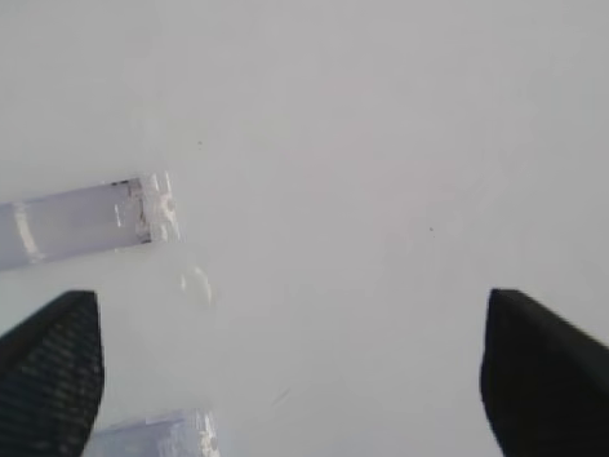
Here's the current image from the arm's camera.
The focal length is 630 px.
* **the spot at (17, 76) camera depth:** 32.3 cm
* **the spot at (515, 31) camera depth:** 33.2 cm
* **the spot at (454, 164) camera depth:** 33.5 cm
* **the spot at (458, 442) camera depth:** 34.4 cm
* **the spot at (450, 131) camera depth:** 33.4 cm
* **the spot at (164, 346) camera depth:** 33.3 cm
